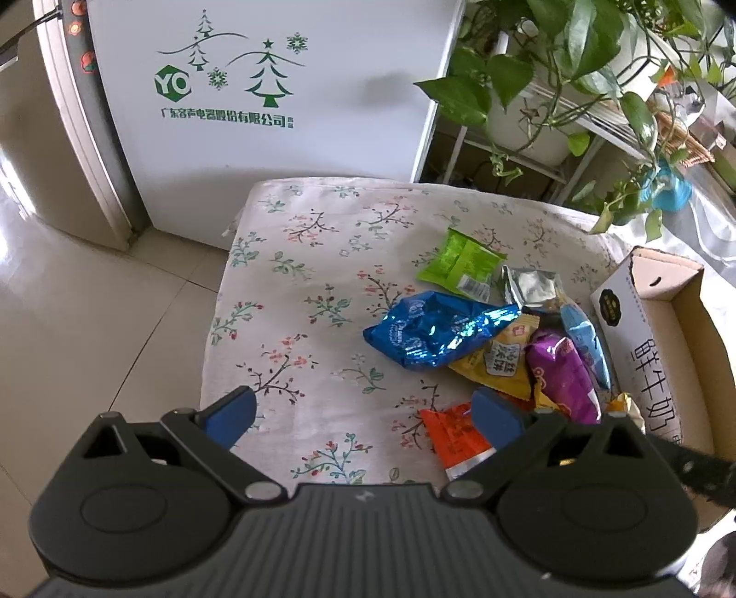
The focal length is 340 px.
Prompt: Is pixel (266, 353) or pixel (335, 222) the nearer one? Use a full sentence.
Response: Pixel (266, 353) and pixel (335, 222) differ in depth, and the closer of them is pixel (266, 353).

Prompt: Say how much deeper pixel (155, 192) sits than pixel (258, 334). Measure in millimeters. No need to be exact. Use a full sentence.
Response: The depth of pixel (155, 192) minus the depth of pixel (258, 334) comes out to 264 millimeters.

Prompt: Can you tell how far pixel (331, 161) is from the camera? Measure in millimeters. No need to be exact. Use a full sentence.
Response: The z-distance from the camera to pixel (331, 161) is 390 millimeters.

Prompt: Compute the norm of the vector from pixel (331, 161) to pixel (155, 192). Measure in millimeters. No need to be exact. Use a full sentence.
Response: The estimated distance from pixel (155, 192) to pixel (331, 161) is 378 millimeters.

